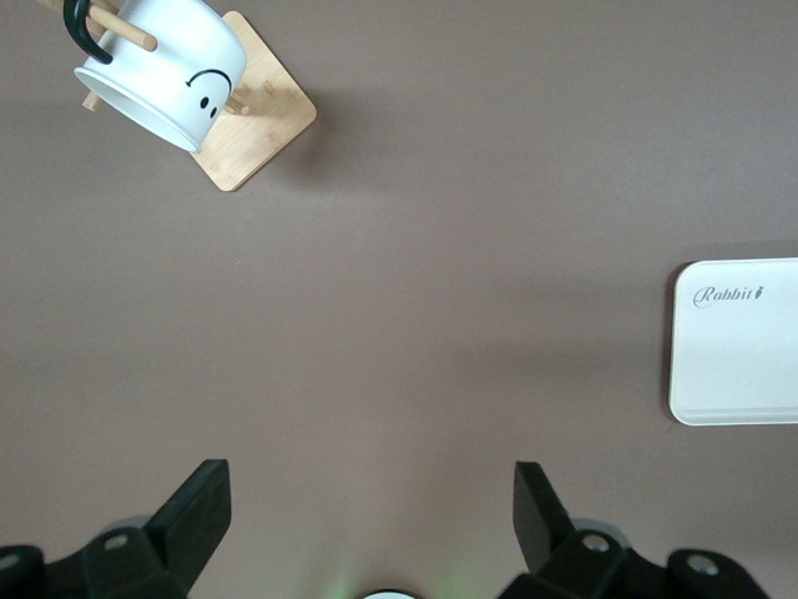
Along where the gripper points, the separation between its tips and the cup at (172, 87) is 19 cm.
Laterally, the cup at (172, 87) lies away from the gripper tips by 15 cm left.
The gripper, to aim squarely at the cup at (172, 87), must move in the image up.
